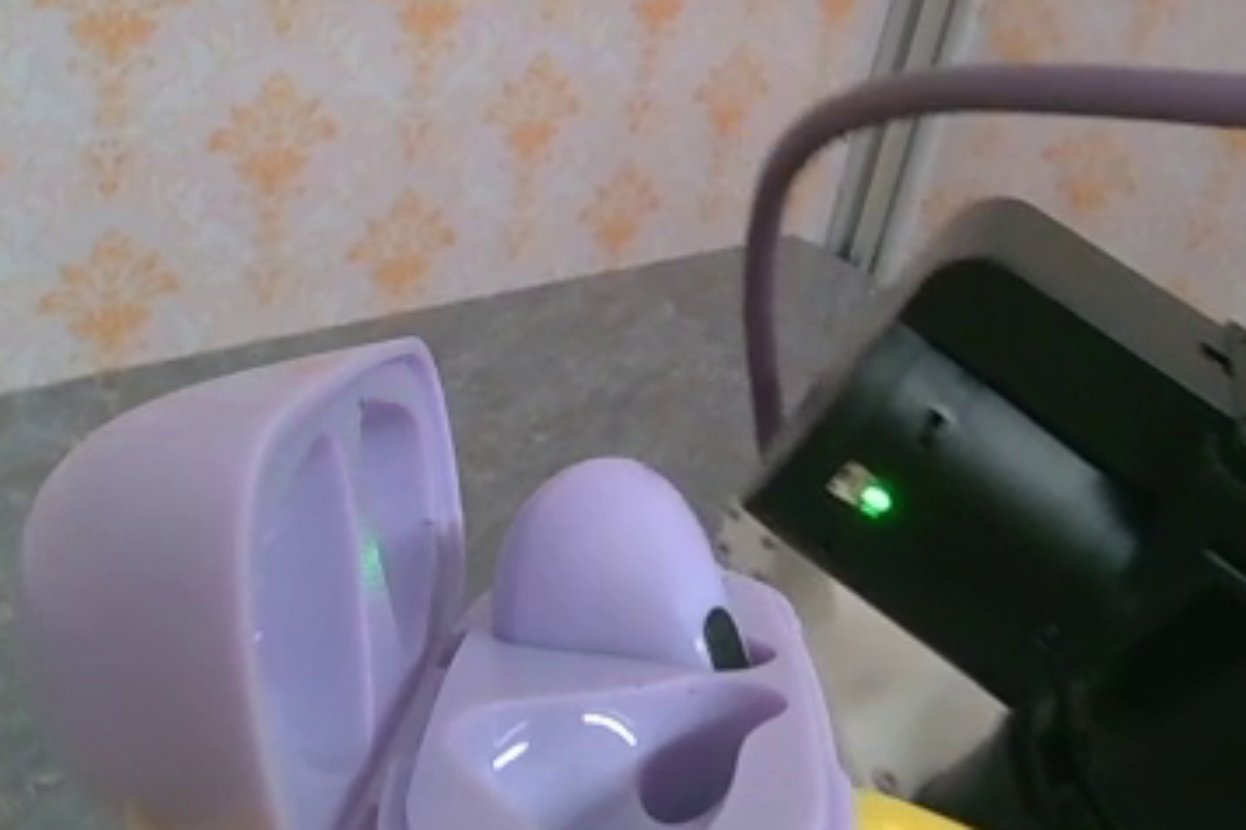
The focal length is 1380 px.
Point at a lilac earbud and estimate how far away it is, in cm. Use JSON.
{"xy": [607, 565], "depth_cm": 7.5}
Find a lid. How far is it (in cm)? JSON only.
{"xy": [243, 562], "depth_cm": 5.4}
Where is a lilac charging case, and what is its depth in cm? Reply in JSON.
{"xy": [481, 747], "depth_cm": 6.3}
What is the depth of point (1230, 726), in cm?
21.3
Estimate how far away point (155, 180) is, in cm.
55.6
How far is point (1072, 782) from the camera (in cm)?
23.7
